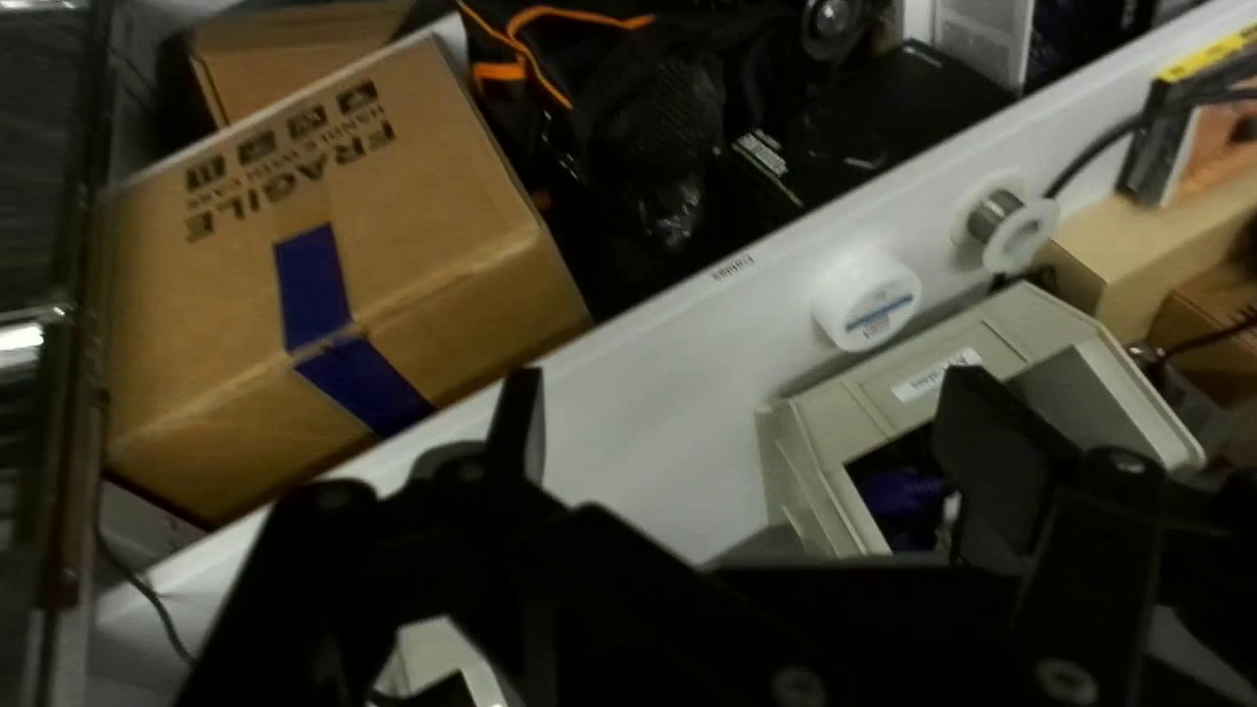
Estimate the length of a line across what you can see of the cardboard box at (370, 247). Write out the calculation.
Physical size ≈ 30.7 cm
Opposite edges: (108, 386), (514, 172)
Size in the image = sqrt((514 - 108)^2 + (386 - 172)^2) = 459 px
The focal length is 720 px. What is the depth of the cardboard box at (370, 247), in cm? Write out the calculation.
Depth = focal length * physical size / size in the image = 720 * 30.7 / 459 = 48.2 cm
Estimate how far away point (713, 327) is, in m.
0.443
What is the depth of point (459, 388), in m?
0.528
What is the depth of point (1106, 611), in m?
0.078
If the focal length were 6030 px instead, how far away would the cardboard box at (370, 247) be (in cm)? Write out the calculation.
Depth = focal length * physical size / size in the image = 6030 * 30.7 / 459 = 403.3 cm
